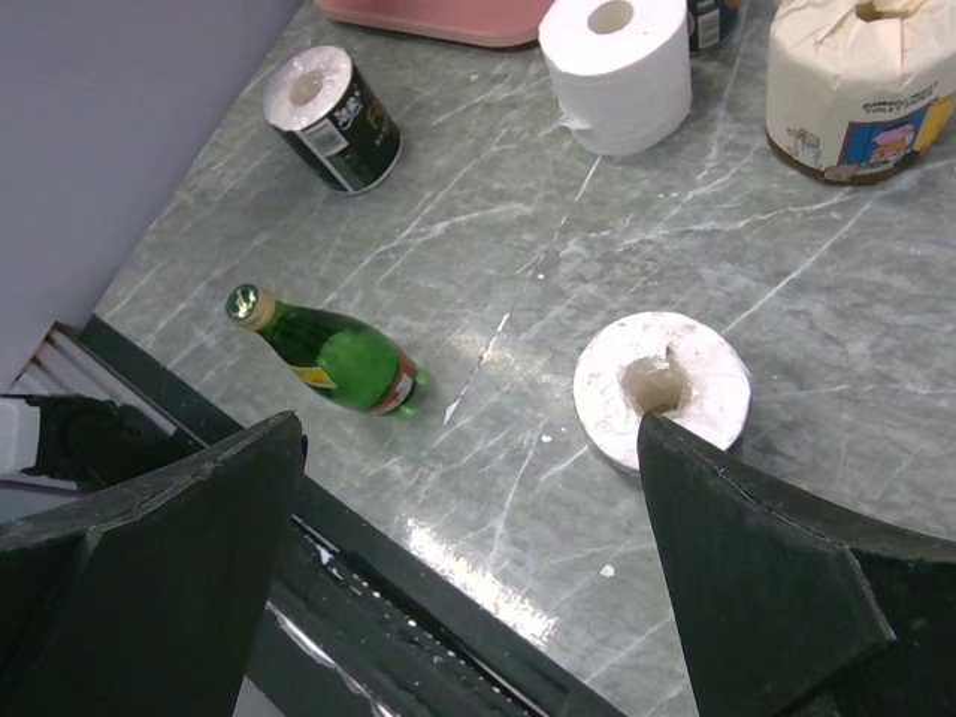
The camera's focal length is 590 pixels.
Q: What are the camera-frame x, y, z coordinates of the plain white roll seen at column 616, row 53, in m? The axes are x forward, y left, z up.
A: (0.436, -0.095, 0.227)
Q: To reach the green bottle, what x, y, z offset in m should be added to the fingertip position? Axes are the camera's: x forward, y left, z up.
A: (0.277, 0.103, 0.017)
